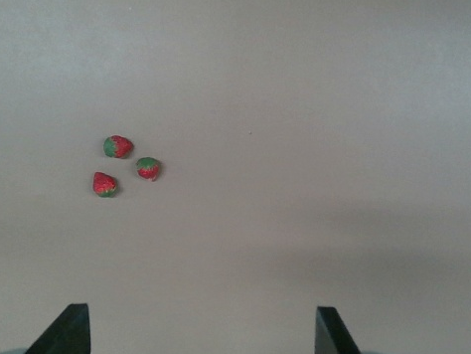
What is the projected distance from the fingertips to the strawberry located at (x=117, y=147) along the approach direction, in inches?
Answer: 15 in
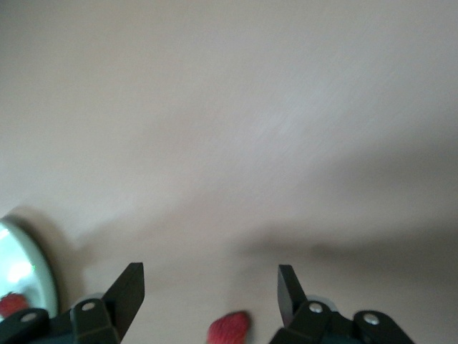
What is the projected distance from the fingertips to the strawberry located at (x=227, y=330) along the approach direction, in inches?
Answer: 2 in
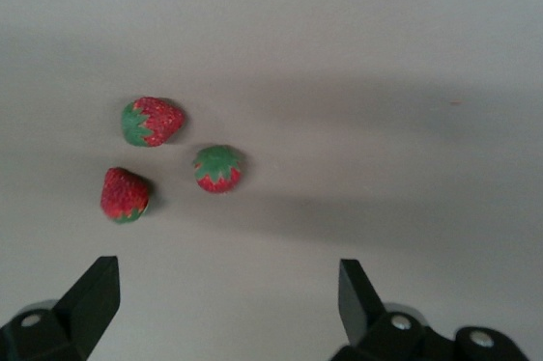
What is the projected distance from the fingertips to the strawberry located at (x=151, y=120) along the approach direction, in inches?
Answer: 3 in
